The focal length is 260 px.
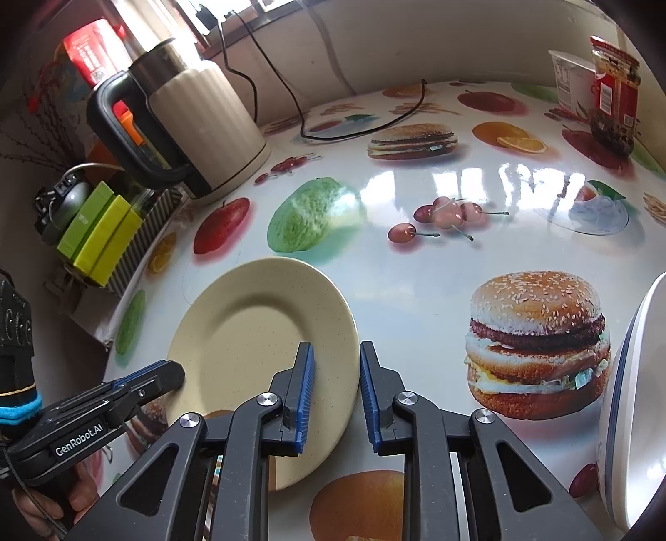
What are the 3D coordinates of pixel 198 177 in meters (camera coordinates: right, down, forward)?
(-0.172, -0.135, 0.278)

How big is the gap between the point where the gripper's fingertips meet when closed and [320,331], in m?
0.014

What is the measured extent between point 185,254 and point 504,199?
12.73 inches

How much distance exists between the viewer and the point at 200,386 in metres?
0.150

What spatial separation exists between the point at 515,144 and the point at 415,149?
0.105 metres

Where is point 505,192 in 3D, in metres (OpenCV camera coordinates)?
(0.129, -0.067, 0.150)

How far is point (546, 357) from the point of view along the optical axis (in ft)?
0.301

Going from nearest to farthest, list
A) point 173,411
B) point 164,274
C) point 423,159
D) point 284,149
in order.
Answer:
point 173,411
point 423,159
point 164,274
point 284,149

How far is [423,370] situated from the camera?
0.117 meters

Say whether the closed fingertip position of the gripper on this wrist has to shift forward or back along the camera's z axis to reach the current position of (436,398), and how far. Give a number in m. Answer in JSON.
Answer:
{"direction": "back", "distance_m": 0.022}

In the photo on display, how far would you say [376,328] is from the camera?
138mm

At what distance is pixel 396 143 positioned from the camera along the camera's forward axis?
230mm

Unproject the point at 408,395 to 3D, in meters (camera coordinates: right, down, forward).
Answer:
(0.026, 0.039, 0.079)

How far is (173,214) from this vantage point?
0.397 meters

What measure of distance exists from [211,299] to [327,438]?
0.129 m

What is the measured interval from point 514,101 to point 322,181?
11.74 inches

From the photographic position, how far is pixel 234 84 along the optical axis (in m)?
0.362

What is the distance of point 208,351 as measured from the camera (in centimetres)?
16.4

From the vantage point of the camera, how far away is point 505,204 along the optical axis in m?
0.146

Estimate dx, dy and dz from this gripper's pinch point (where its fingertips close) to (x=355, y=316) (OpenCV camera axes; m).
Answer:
(0.012, -0.017, 0.019)

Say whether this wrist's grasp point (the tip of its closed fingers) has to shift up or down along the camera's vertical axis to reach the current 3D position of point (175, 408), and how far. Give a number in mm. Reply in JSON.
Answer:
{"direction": "down", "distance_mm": 49}

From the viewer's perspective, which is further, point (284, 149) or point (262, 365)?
point (284, 149)

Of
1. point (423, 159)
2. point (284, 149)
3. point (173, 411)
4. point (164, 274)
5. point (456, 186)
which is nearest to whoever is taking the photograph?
point (173, 411)

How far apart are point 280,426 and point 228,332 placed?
0.109 m

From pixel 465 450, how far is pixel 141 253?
0.472 metres

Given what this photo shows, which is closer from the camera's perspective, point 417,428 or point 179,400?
point 417,428
